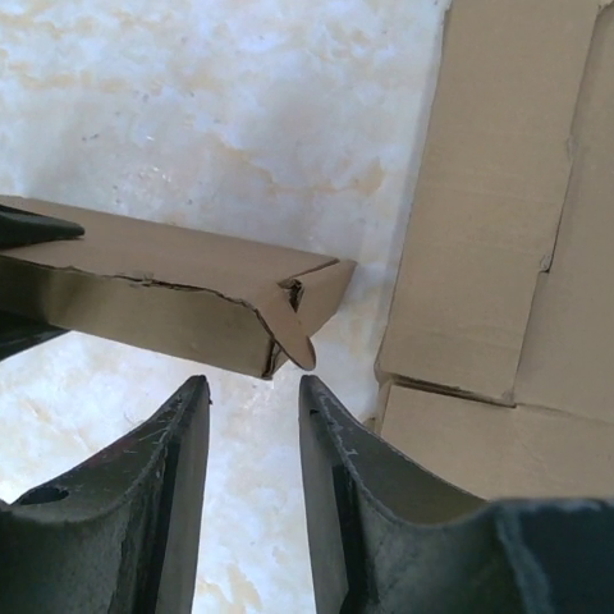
Q: how far is the plain brown corrugated paper box at x=594, y=361 off the gripper centerline, left or right?
A. 148 millimeters left
B. 148 millimeters right
A: B
Q: Would a move to the left bring the gripper in line with the cardboard at x=214, y=299?
A. Yes
B. No
A: A
Q: I need the approach-axis distance from the fingertips to the plain brown corrugated paper box at x=594, y=361.
A. 15 millimeters
B. 29 millimeters
C. 118 millimeters
D. 59 millimeters
A: D
Q: How far should the end effector advance along its axis to be level with the cardboard at x=214, y=299?
A: 31 millimeters.
